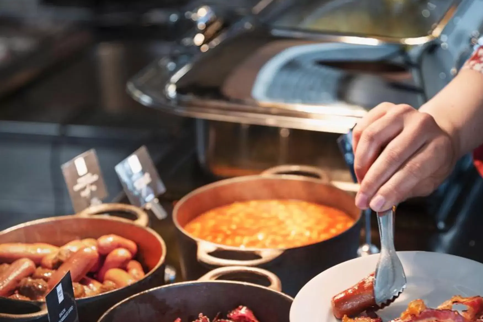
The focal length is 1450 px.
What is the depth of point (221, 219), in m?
1.94
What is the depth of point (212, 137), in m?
2.24
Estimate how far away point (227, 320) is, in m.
1.63
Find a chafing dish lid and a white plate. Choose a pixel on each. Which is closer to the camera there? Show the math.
Chafing dish lid: pixel (298, 76), depth ≈ 216.9 cm
White plate: pixel (418, 286), depth ≈ 166.8 cm
Comparison: 166.8 < 216.9
Answer: white plate
